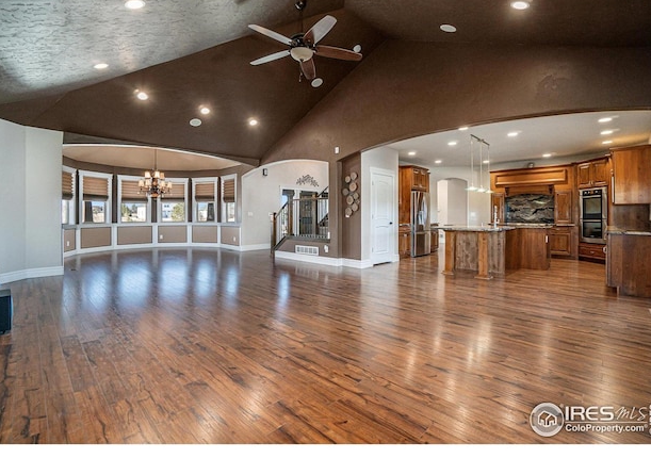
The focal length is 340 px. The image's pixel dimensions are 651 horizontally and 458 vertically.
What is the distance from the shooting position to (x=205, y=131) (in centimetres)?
756

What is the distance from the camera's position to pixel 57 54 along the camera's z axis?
3586mm

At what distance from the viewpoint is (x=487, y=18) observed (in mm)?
4021

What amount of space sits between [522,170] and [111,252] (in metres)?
11.7

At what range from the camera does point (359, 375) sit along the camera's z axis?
2.28 meters

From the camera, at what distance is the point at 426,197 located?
31.1 ft

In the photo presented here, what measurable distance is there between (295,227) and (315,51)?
5.37 meters

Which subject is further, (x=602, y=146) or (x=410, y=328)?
(x=602, y=146)

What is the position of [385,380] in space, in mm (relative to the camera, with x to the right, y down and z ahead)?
(387, 988, 2201)

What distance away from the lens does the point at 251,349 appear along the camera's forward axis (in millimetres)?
2701

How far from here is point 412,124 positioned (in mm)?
5746

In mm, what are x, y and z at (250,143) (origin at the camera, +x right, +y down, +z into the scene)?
(-1901, -2181, 8529)

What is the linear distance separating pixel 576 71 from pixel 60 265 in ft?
28.1

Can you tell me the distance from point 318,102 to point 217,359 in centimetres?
639

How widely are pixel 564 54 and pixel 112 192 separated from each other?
11.4m

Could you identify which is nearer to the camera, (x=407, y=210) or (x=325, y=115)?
(x=325, y=115)

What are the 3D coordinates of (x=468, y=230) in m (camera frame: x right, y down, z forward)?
(2.57, 0.03, 6.13)

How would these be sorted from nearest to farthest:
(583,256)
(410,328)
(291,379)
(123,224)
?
(291,379)
(410,328)
(583,256)
(123,224)

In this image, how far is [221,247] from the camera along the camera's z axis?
1126 centimetres

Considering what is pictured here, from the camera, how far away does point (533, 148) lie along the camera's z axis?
794 centimetres

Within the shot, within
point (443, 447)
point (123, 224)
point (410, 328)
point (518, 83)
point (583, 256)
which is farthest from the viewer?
point (123, 224)

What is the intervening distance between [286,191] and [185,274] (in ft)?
19.5

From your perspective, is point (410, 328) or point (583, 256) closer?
point (410, 328)
